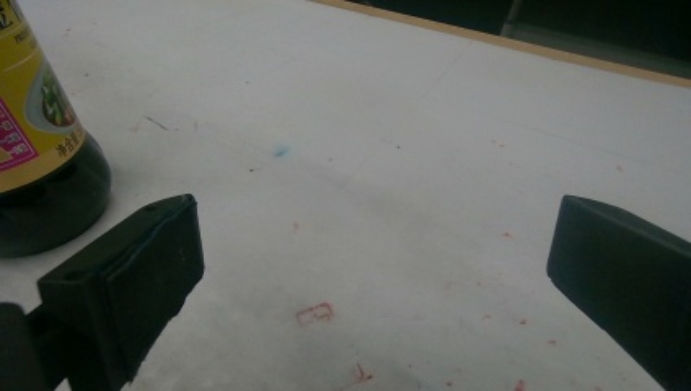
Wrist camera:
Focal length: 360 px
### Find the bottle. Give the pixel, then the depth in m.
(x=39, y=163), 0.14 metres

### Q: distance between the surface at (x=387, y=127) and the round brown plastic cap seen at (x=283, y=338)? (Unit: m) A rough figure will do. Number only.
no round brown plastic cap visible

